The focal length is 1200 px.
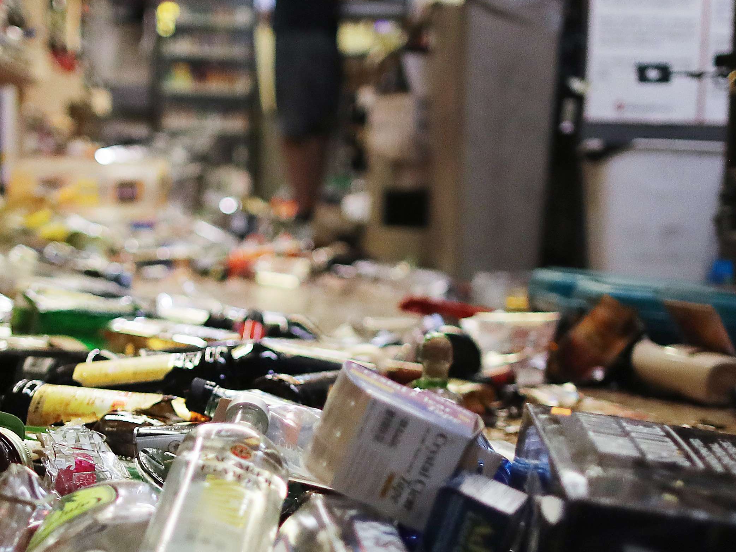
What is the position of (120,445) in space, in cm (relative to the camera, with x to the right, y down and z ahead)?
(-34, 23, 160)

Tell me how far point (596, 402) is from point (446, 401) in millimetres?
1085

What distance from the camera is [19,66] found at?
620 centimetres

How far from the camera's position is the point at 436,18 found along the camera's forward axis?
5.33m

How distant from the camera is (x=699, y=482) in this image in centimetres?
111

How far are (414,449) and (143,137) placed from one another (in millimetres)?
10619

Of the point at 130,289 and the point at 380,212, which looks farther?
the point at 380,212

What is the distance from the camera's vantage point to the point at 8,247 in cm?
450

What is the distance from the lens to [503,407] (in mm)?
2235

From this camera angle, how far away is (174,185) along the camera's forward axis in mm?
8808

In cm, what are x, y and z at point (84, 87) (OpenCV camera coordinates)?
(-222, -146, 939)

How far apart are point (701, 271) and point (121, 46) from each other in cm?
882

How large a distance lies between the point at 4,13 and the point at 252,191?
5.12m

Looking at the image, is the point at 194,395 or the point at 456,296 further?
the point at 456,296

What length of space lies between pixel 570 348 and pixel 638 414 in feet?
1.55

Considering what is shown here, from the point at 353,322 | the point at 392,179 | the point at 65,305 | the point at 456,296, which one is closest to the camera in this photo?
the point at 65,305

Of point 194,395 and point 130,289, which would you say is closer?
point 194,395

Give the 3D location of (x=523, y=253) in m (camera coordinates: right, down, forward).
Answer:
(0.64, -0.09, 5.01)

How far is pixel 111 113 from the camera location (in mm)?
11924

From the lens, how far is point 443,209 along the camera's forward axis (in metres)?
5.22

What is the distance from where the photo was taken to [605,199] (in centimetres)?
461

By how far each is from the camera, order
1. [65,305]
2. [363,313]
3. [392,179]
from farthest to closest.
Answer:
[392,179] > [363,313] > [65,305]

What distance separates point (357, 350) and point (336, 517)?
1.24 meters
